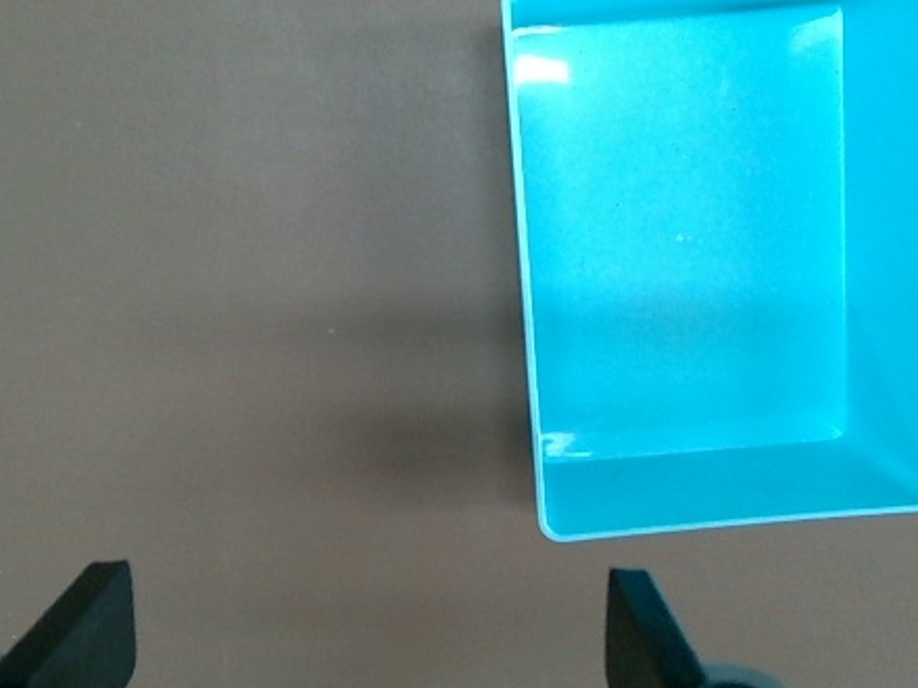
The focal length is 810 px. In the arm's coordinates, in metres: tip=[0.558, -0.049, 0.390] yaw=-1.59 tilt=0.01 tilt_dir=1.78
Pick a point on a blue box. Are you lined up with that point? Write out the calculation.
Blue box: pixel (896, 209)
Where the gripper would land: (417, 314)
Gap right in the picture ≈ 0.292 m
Gap up in the picture ≈ 0.071 m
Picture right, in the arm's axes = (cos(yaw), sin(yaw)) = (cos(-1.59), sin(-1.59)) = (-0.019, -1.000)
Picture up, in the arm's axes = (-sin(yaw), cos(yaw)) = (1.000, -0.019)
Move = gap right * picture right + gap up * picture up = 0.292 * (-0.019, -1.000) + 0.071 * (1.000, -0.019) = (0.065, -0.293) m
Goal = tip + move = (0.558, -0.049) + (0.065, -0.293) = (0.623, -0.342) m
Length of the move = sqrt(0.065^2 + (-0.293)^2) = 0.300 m
Lined up (within 0.02 m)? 0.300 >= 0.02, so no
